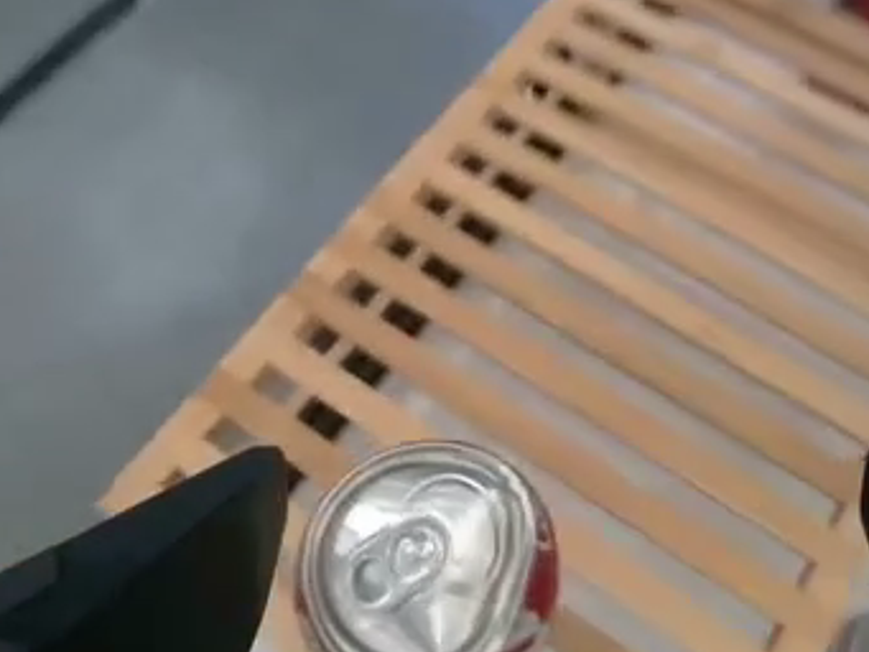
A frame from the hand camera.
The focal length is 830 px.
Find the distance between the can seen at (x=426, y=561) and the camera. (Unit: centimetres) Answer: Looks like 17.4 cm.
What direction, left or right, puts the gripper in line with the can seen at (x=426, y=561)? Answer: Hmm, left.
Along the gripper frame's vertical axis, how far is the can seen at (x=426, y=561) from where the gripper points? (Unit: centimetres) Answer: Move 4.9 cm down.
